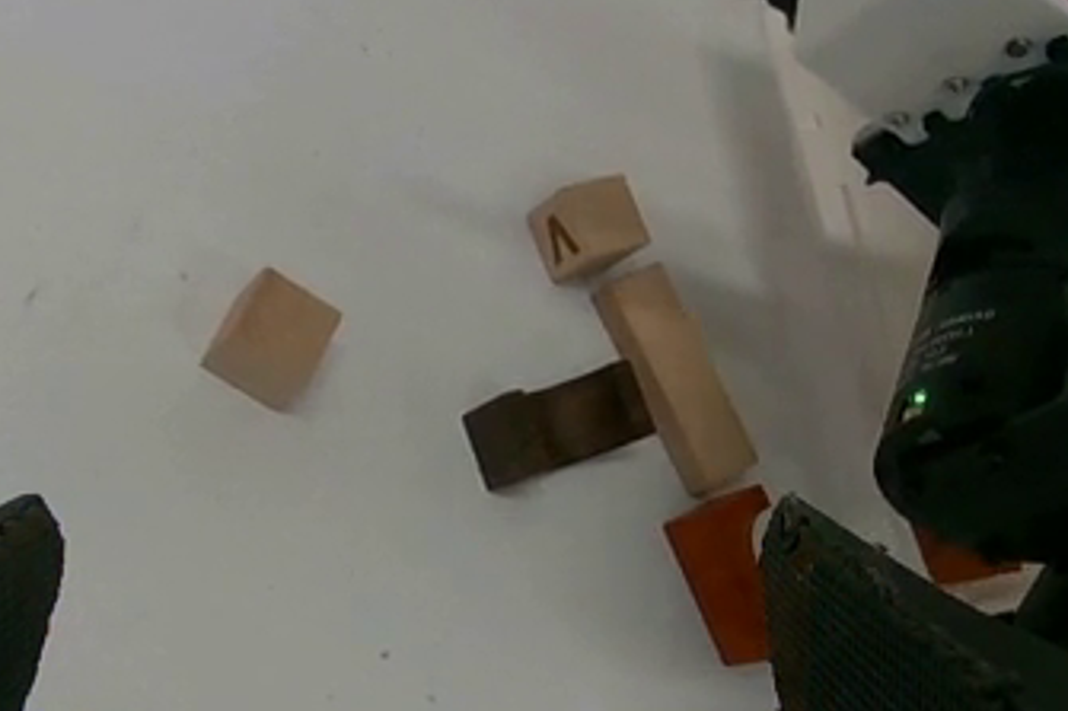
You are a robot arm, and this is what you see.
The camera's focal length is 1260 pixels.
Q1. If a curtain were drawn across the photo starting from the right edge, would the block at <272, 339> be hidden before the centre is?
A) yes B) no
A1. B) no

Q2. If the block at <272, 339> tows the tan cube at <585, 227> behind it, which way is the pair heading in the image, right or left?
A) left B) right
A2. A) left

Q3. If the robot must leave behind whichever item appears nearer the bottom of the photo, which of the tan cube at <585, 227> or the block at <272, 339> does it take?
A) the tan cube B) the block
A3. A) the tan cube

